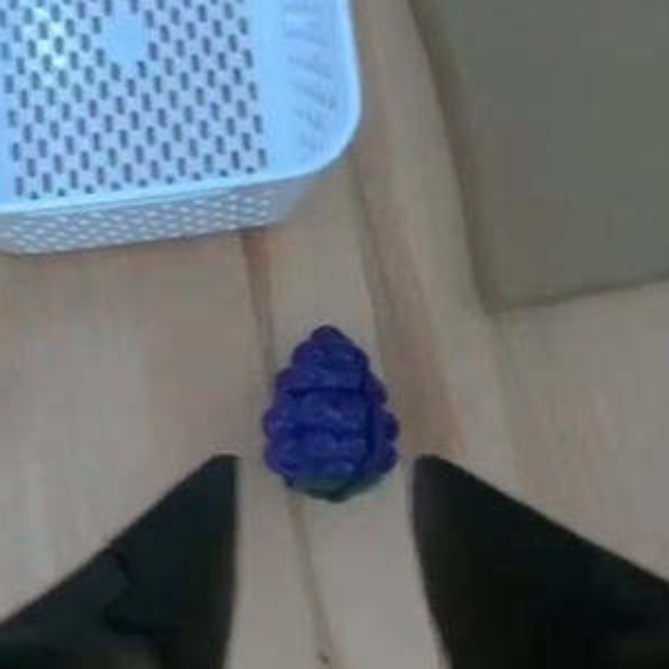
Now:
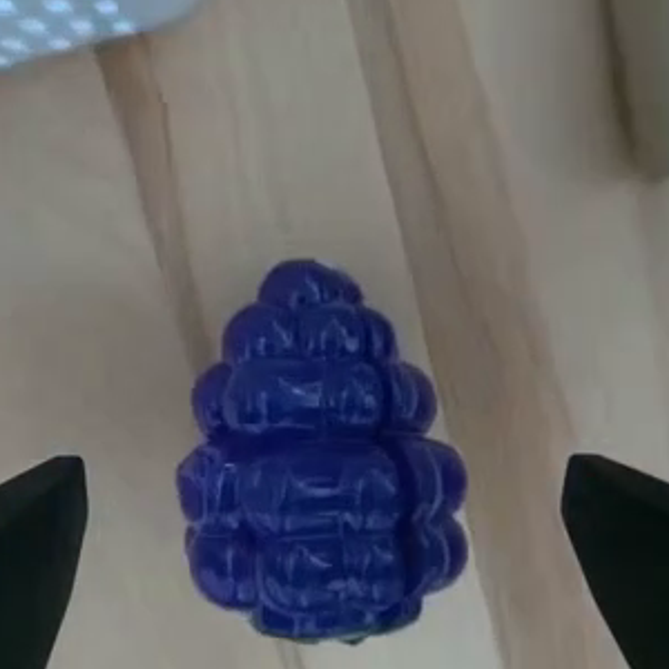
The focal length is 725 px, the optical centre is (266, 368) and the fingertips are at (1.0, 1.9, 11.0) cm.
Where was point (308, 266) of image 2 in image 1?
[332, 328]
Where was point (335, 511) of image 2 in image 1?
[339, 420]
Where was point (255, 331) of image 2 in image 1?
[307, 351]
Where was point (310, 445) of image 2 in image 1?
[329, 395]
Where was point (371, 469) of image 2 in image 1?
[355, 406]
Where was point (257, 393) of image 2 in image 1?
[307, 372]
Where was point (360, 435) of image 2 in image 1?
[351, 392]
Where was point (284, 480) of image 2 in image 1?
[317, 406]
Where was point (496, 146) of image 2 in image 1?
[421, 293]
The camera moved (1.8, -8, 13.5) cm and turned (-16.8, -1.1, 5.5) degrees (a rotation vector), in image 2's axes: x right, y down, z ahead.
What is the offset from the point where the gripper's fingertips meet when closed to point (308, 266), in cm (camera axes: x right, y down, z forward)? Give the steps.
Same point in image 1: (332, 328)
Lens distortion: small
Without the rotation = (332, 328) rotated by (16.8, 1.1, -5.5) degrees = (336, 97)
Parallax in y = 97 - 266 = -169 px
Pixels from centre = 97 - 368 = -271 px
Depth = (focal length · move down - pixels from centre · move ahead) / parallax = (725 · (-8) - (-271) · 13.5) / (-169) = (-5800 - (-3658.5)) / (-169) = -2141.5 / (-169) = 12.7 cm
Right of the camera = (x - centre x) · depth / focal length = (308 - 266) · 12.7 / 725 = 0.7 cm
Down from the camera = (y - centre y) · depth / focal length = (266 - 368) · 12.7 / 725 = -1.8 cm
Offset = (right, down, depth) - fingertips = (0.7, -1.8, 12.7) - (1.0, 1.9, 11.0) = (-0.3, -3.7, 1.7) cm
Between the fingers? no
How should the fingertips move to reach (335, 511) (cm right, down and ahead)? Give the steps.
Same point in image 1: (339, 420)
Lens distortion: small
Without the rotation = (339, 420) rotated by (16.8, 1.1, -5.5) degrees = (349, 197)
Parallax in y = 197 - 511 = -314 px
Pixels from centre = 197 - 368 = -171 px
Depth = (focal length · move down - pixels from centre · move ahead) / parallax = (725 · (-8) - (-171) · 13.5) / (-314) = (-5800 - (-2308.5)) / (-314) = -3491.5 / (-314) = 11.1 cm
Right of the camera = (x - centre x) · depth / focal length = (335 - 266) · 11.1 / 725 = 1.1 cm
Down from the camera = (y - centre y) · depth / focal length = (511 - 368) · 11.1 / 725 = 2.2 cm
Offset = (right, down, depth) - fingertips = (1.1, 2.2, 11.1) - (1.0, 1.9, 11.0) = (0.1, 0.3, 0.1) cm
Between the fingers? yes
